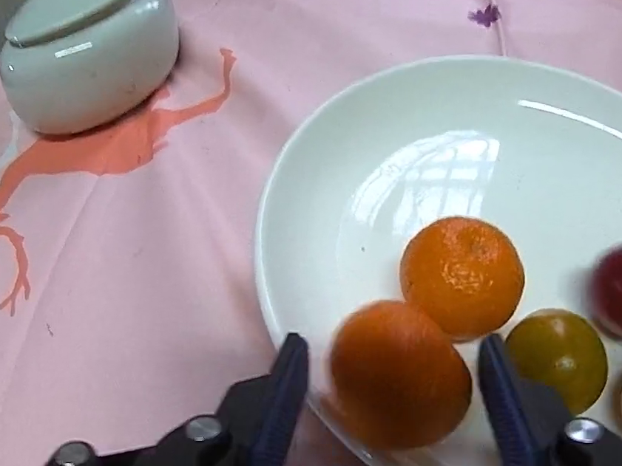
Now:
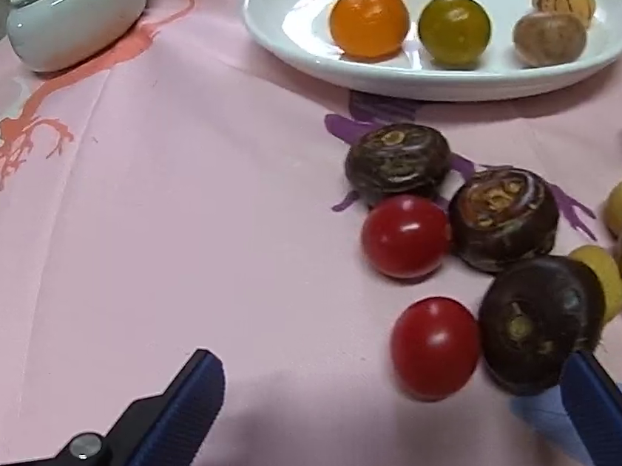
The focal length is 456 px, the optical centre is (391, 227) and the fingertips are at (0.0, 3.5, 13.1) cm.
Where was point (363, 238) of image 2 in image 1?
out of view
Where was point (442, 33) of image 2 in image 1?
[535, 378]
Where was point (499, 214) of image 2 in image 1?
out of view
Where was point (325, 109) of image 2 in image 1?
[331, 464]
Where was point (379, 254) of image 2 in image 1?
out of view
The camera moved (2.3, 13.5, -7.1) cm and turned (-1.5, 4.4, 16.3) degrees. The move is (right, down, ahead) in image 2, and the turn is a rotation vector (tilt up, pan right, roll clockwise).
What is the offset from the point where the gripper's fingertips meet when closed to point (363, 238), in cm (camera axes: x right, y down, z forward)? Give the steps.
Match in image 1: out of view, so can't triangulate
Estimated depth ≈ 15.9 cm
Right of the camera = (x - centre x) × depth / focal length = (363 - 391) × 15.9 / 456 = -1.0 cm
Down from the camera = (y - centre y) × depth / focal length = (238 - 227) × 15.9 / 456 = 0.4 cm
From the fingertips = (right, down, depth) - fingertips = (-1.0, 0.4, 15.9) - (0.0, 3.5, 13.1) = (-1.0, -3.1, 2.8) cm
Would closing now pinch that exact spot? no
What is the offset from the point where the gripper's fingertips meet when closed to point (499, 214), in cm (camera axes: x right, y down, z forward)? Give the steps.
Match in image 1: out of view, so can't triangulate
Estimated depth ≈ 15.5 cm
Right of the camera = (x - centre x) × depth / focal length = (499 - 391) × 15.5 / 456 = 3.7 cm
Down from the camera = (y - centre y) × depth / focal length = (214 - 227) × 15.5 / 456 = -0.4 cm
From the fingertips = (right, down, depth) - fingertips = (3.7, -0.4, 15.5) - (0.0, 3.5, 13.1) = (3.7, -3.9, 2.4) cm
Would closing now pinch that exact spot? no
